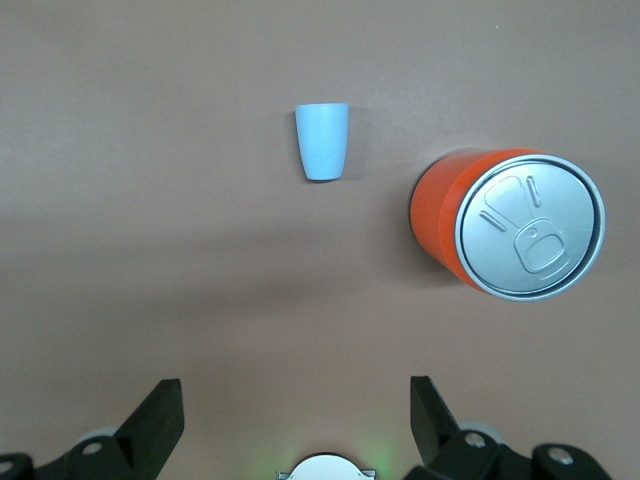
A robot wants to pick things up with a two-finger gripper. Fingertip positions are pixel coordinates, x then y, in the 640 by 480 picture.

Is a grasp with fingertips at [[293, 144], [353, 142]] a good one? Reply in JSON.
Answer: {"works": true}

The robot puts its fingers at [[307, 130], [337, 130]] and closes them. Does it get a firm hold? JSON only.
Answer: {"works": false, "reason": "too_narrow"}

